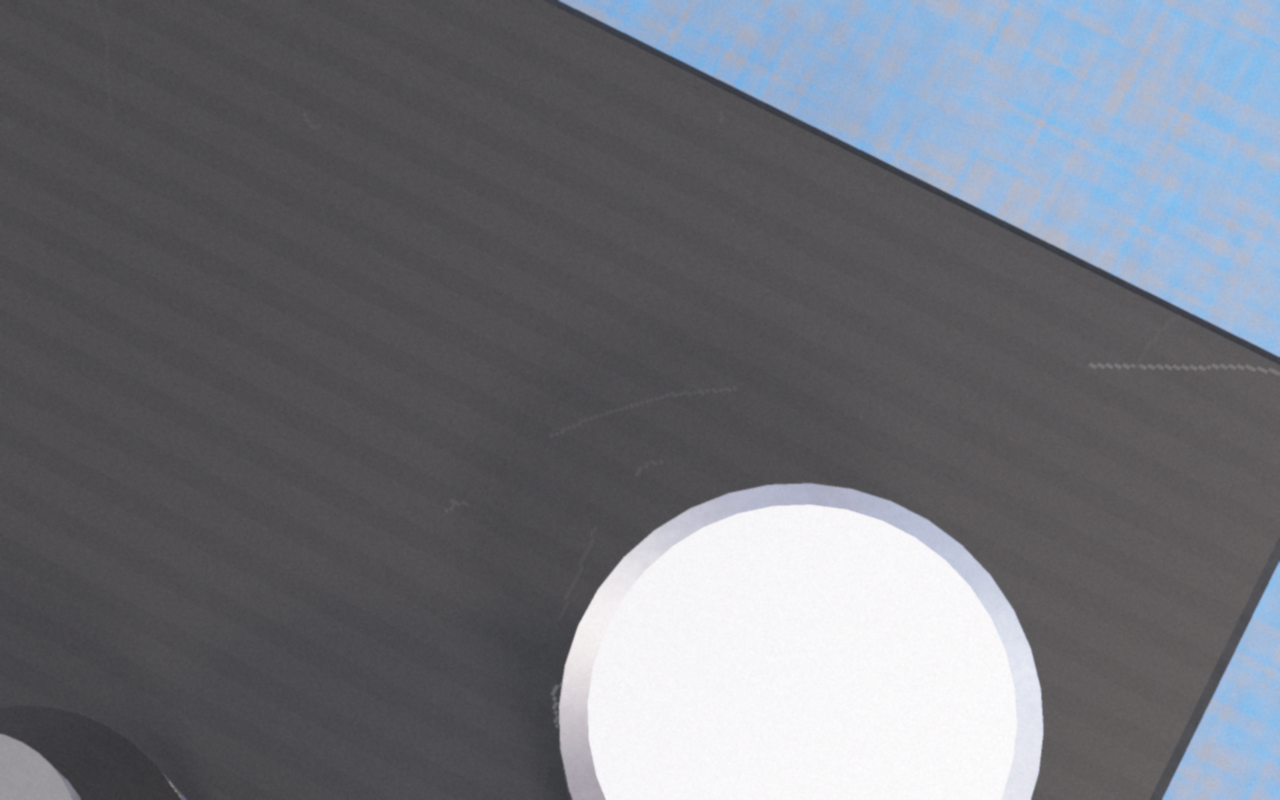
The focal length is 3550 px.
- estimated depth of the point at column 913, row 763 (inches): 18.8
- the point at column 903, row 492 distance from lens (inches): 24.1
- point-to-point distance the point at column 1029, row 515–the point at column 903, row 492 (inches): 0.9
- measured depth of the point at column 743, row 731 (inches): 18.8
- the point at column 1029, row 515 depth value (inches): 24.1
